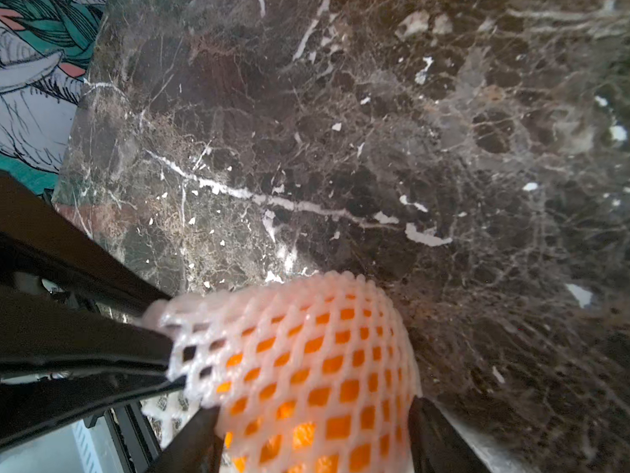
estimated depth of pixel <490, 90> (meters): 0.127
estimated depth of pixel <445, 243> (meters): 0.129
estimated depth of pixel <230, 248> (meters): 0.211
